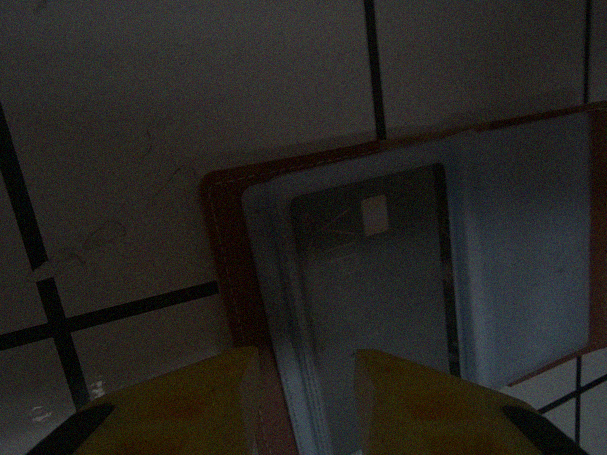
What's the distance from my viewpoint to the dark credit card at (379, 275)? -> 11.6 cm.
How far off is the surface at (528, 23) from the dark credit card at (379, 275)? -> 10.9 cm.
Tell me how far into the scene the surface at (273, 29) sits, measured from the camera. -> 10.2 cm.
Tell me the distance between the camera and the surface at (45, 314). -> 9.2 cm.
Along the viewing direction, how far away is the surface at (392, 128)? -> 12.1 cm.
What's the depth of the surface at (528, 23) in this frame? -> 13.5 cm.
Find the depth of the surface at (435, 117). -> 12.6 cm.
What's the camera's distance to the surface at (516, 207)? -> 13.3 cm.
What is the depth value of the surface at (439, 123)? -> 12.7 cm.
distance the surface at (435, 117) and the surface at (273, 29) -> 6.1 cm.
